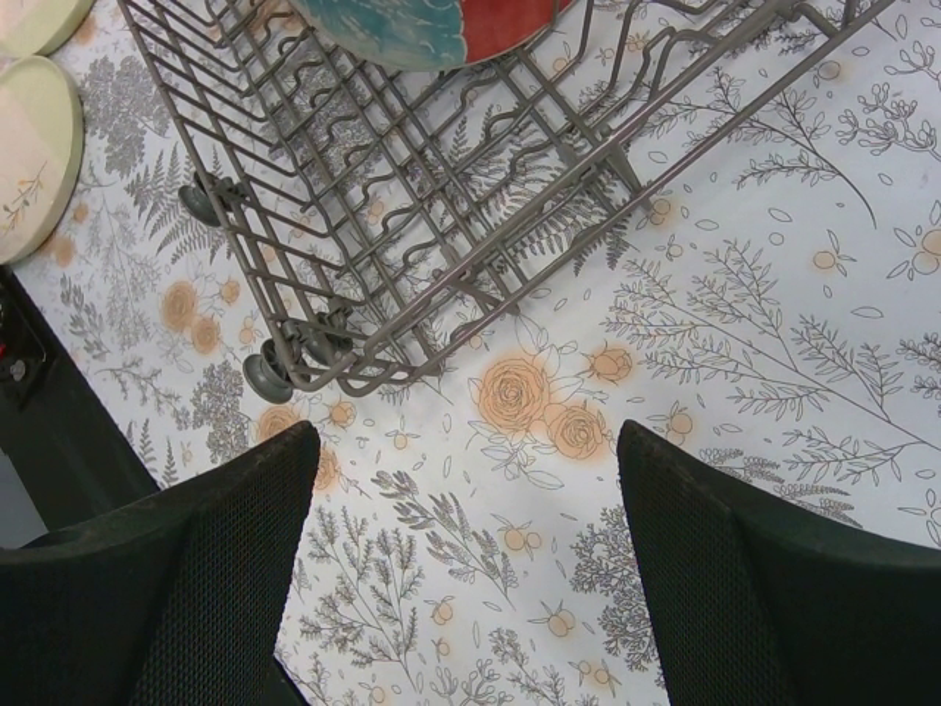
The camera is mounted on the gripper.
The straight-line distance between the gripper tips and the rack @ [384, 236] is 9.5 inches.
